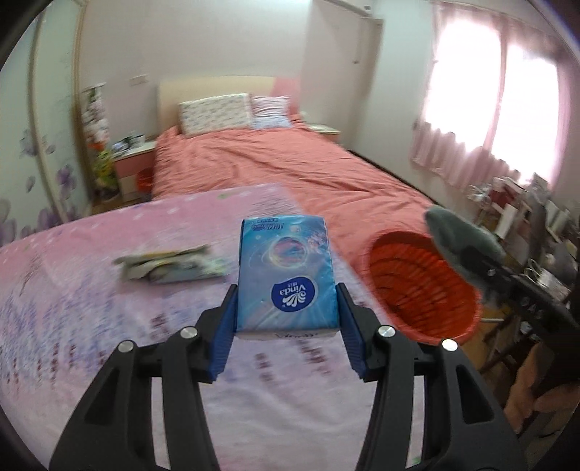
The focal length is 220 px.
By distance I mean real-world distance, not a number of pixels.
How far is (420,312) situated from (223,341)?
0.536 metres

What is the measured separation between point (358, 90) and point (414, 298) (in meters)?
2.962

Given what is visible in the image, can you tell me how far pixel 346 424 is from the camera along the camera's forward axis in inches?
6.23

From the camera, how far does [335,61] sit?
203.4 centimetres

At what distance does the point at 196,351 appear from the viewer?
67 mm

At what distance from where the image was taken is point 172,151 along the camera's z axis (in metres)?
1.313

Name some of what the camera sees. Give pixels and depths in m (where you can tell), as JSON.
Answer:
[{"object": "basket", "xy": [417, 283], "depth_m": 0.457}, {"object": "pink flowered cloth", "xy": [73, 290]}, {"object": "sock", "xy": [460, 243]}, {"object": "blue tissue pack", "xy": [286, 275], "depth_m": 0.107}]

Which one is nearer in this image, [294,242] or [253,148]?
[294,242]

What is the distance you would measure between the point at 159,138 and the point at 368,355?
199.2 centimetres

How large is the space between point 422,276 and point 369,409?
1.197ft

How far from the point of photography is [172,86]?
57.21 inches

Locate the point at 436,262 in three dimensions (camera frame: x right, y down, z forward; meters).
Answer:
(0.323, 0.055, 0.410)

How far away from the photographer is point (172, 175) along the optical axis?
3.542 ft

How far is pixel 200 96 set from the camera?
5.341ft

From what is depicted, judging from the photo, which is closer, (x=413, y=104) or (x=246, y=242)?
(x=246, y=242)

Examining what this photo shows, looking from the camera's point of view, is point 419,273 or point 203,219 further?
point 419,273

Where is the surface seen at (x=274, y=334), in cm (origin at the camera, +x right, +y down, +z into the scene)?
(-0.7, 4.6, 9.7)

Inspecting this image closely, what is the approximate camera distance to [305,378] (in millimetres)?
199
